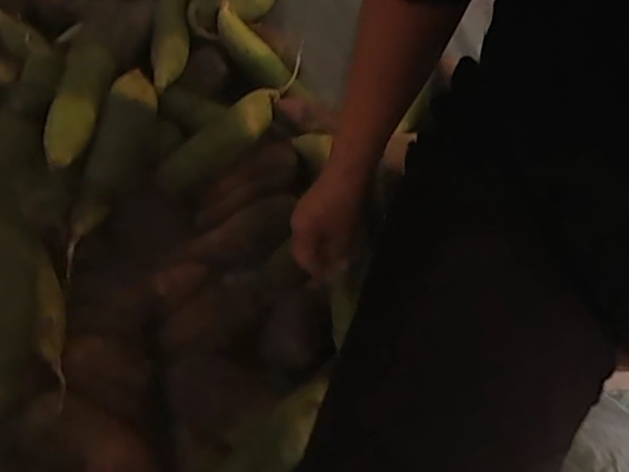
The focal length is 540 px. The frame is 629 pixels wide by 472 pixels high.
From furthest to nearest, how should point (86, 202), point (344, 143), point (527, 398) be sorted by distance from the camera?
point (86, 202) > point (527, 398) > point (344, 143)

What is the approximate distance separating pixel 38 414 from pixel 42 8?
591mm

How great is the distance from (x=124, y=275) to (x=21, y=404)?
0.174 m

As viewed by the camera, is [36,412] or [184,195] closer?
[36,412]

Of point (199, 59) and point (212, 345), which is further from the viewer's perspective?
point (199, 59)

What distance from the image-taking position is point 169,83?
727 mm

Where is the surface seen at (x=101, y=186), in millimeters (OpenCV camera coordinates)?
(-261, -62, 669)

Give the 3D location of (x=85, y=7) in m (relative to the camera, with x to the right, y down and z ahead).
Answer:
(-0.361, -0.360, 0.839)

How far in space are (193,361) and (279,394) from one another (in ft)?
0.345

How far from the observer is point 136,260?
694mm

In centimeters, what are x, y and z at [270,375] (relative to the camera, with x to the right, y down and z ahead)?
(-4.9, 15.5, 62.0)

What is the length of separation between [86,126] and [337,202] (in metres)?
0.343

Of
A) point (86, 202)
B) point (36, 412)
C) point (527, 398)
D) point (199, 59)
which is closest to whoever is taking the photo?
point (527, 398)

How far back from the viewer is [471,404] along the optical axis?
0.552 metres

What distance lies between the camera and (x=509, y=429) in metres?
0.540

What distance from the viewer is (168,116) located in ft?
2.330

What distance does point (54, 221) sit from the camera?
0.656 meters

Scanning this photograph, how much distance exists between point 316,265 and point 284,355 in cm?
14.6

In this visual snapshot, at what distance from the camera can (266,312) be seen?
2.142 feet

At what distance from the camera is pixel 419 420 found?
556 mm

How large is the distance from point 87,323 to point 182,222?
6.45 inches

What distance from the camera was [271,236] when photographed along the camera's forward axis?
0.722m

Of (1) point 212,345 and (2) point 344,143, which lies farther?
(1) point 212,345
